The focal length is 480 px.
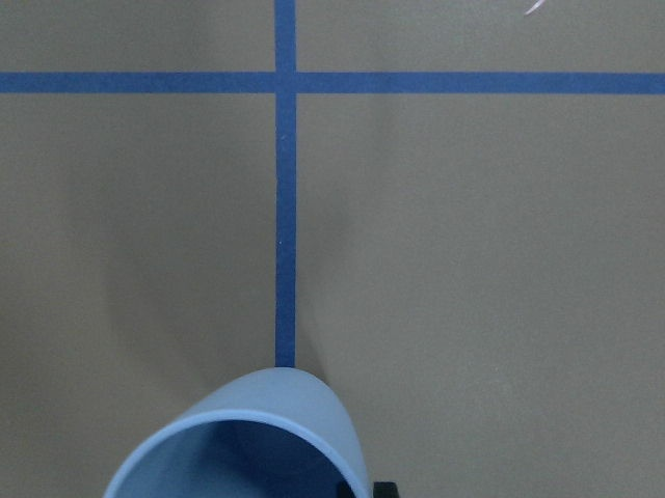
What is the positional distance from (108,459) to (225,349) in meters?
0.085

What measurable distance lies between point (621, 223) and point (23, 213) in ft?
0.962

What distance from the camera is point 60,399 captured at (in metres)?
0.246

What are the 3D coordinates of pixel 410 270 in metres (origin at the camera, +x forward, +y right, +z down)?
(0.237, 0.038, 0.009)

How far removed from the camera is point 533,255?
236mm

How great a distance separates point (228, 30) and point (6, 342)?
191 millimetres

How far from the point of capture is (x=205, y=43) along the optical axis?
0.755 feet

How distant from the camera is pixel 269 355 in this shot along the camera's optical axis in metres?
0.242

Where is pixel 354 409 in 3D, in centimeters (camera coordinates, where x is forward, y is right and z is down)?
(24.4, 1.1, 7.9)

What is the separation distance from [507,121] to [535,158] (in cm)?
2.2

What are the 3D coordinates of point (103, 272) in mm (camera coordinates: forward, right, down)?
(240, -114, 10)

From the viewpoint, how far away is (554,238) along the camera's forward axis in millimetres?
235

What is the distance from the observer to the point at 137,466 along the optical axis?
0.503 feet

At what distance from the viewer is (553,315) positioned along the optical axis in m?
0.238

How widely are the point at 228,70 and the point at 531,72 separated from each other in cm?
14.4

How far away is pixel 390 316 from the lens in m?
0.240

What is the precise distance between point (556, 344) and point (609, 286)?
0.125ft

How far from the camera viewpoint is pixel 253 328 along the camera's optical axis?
24.1 centimetres
